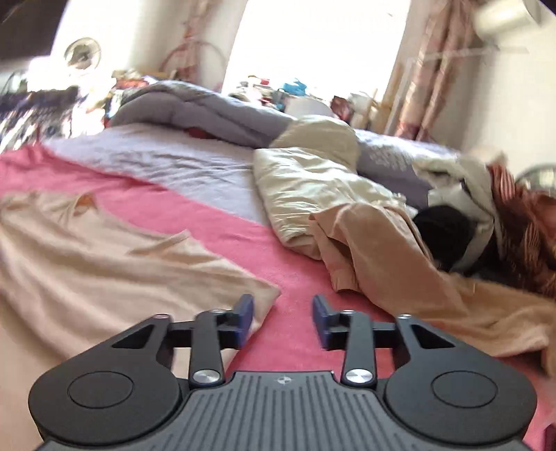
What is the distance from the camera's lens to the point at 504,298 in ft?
1.005

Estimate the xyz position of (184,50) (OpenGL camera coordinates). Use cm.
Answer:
(-93.0, 177.4, -182.0)

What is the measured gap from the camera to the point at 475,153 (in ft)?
4.711

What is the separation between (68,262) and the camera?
0.183 metres

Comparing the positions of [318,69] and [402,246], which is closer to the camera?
[402,246]

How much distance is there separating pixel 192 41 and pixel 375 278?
259.6 cm

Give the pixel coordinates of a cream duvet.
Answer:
[313,194]

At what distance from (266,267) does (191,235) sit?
0.103 m

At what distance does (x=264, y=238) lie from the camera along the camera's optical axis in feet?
1.230

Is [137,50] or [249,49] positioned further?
[249,49]

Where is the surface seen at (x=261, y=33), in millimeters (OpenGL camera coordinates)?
(-258, 2381, -2302)

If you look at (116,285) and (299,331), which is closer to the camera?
(116,285)

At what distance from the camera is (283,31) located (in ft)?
7.472

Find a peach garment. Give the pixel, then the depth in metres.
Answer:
(400, 264), 0.289 metres

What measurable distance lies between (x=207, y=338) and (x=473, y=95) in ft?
8.503

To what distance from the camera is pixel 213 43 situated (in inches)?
72.98

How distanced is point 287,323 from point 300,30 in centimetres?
318.5

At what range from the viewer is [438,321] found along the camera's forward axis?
0.274 m

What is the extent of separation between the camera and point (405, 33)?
156.1 centimetres
